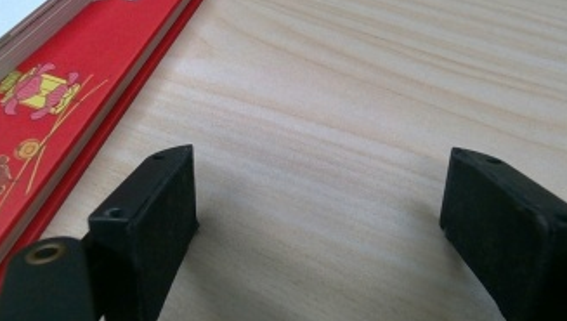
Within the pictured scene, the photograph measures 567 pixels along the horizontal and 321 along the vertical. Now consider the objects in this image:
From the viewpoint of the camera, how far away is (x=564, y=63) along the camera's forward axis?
133 millimetres

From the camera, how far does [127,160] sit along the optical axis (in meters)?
0.115

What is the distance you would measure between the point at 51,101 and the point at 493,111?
0.457ft

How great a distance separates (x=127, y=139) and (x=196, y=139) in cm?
2.2

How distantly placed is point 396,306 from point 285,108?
0.066 meters

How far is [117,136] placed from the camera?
119mm

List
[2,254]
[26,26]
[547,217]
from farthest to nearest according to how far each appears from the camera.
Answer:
1. [26,26]
2. [2,254]
3. [547,217]

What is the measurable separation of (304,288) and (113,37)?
3.95 inches

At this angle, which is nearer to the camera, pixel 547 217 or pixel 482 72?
pixel 547 217

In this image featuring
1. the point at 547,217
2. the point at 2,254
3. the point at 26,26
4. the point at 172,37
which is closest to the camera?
the point at 547,217

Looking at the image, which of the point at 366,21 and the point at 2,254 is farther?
the point at 366,21

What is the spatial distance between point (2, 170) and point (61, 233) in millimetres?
23

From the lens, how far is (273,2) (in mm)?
147

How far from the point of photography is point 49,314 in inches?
1.88

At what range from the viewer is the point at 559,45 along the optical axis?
0.137 metres

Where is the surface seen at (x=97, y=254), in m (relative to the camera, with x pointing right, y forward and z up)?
(-0.030, 0.062, -0.015)

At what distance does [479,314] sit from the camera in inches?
3.72

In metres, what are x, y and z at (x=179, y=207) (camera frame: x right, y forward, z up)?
(-0.022, 0.079, -0.010)

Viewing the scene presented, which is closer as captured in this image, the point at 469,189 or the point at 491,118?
the point at 469,189

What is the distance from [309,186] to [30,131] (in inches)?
3.22

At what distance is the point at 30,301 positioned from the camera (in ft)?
0.164

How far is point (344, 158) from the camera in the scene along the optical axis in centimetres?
11.5

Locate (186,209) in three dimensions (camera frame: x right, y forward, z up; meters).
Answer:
(-0.021, 0.083, -0.011)
